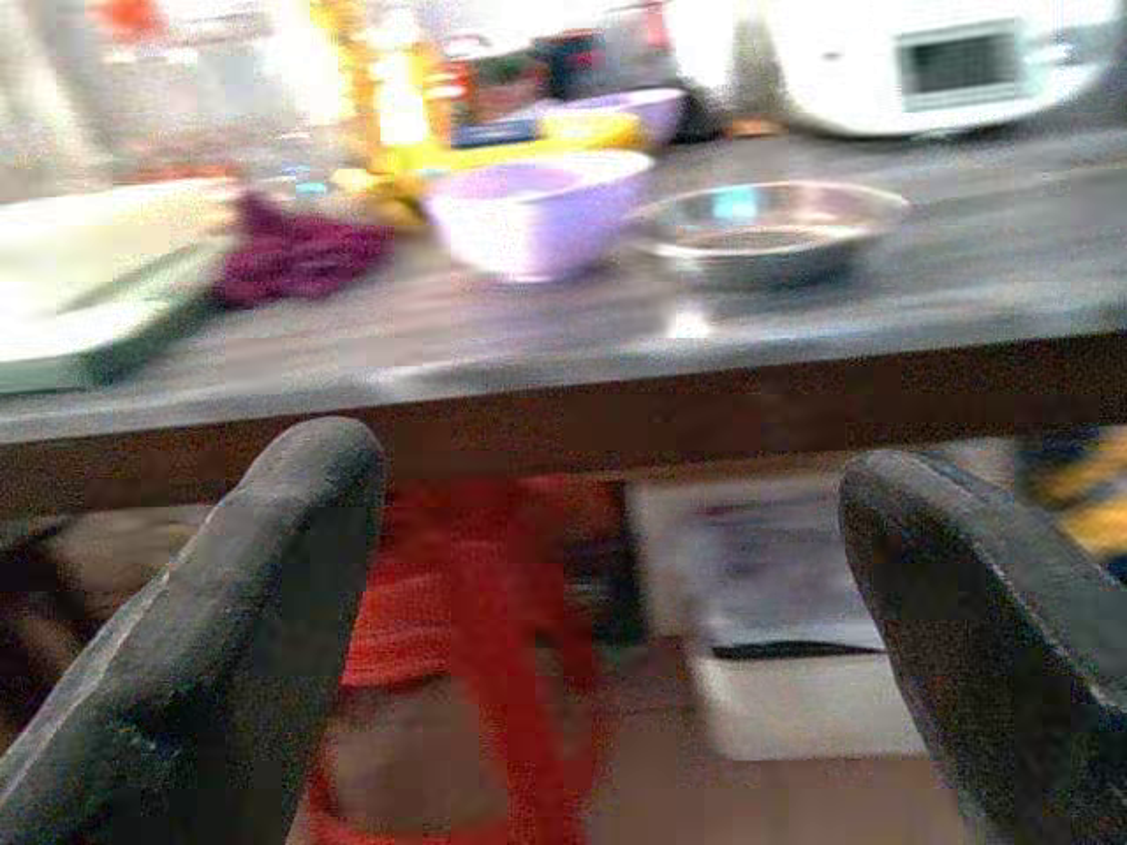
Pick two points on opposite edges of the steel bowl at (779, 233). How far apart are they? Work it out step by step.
Actual size ≈ 15.8 cm
Edge pixels: (638, 233), (886, 233)
Size in pixels = 886 - 638 = 248 px
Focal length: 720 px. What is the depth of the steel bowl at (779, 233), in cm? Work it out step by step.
Depth = focal length * actual size / size in pixels = 720 * 15.8 / 248 = 45.9 cm
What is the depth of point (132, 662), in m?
0.057
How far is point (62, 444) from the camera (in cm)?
40.9
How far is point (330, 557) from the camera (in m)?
0.079
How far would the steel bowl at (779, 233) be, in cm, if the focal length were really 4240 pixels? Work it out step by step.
Depth = focal length * actual size / size in pixels = 4240 * 15.8 / 248 = 270.1 cm
